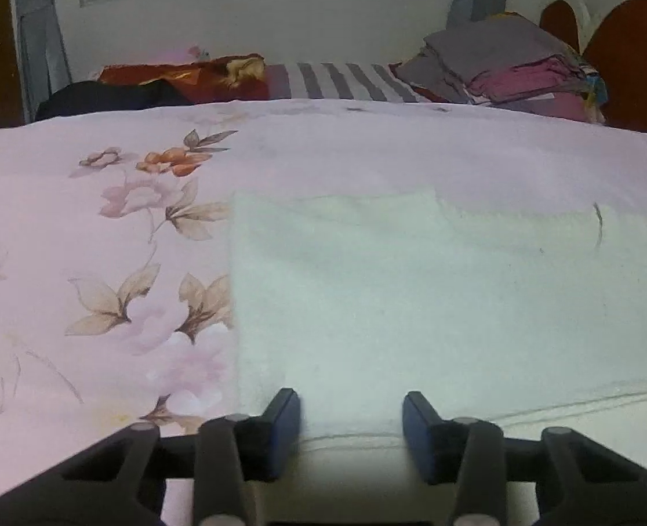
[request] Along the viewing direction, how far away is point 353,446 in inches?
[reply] Roughly 6.0 inches.
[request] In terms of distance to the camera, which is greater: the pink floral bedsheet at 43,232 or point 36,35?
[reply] Point 36,35.
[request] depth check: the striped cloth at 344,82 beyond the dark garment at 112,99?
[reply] Yes.
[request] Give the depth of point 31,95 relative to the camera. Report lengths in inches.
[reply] Roughly 54.3 inches.
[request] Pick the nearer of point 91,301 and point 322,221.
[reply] Point 91,301.
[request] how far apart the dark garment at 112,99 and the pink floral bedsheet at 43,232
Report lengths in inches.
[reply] Roughly 33.1 inches.
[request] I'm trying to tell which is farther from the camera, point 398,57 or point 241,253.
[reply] Point 398,57.
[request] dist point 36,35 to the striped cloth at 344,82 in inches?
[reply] Roughly 50.7 inches.
